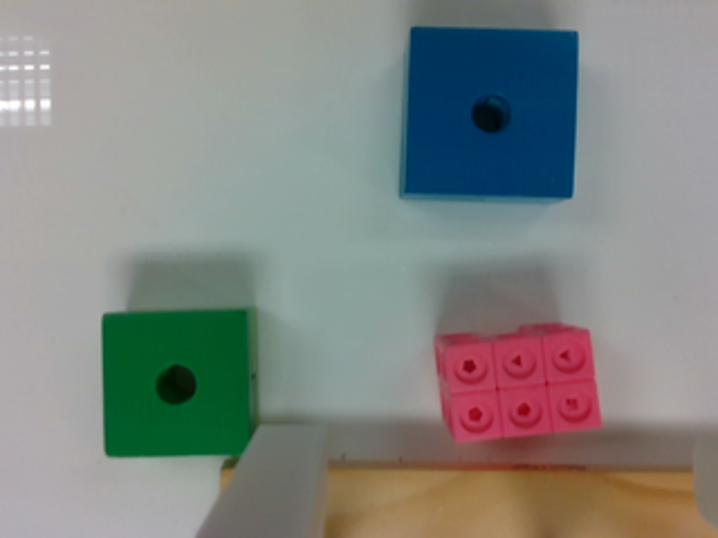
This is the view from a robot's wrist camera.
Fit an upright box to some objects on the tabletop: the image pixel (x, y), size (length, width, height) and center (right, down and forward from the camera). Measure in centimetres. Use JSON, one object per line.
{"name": "pink block", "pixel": [465, 362], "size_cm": [2.1, 2.1, 3.7], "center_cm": [4.3, 3.9, 29.7]}
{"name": "blue cube", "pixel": [490, 113], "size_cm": [7.1, 7.0, 2.9], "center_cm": [5.5, -6.5, 30.0]}
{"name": "green cube", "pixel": [176, 382], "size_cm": [6.2, 5.9, 2.9], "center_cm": [-7.4, 4.7, 30.0]}

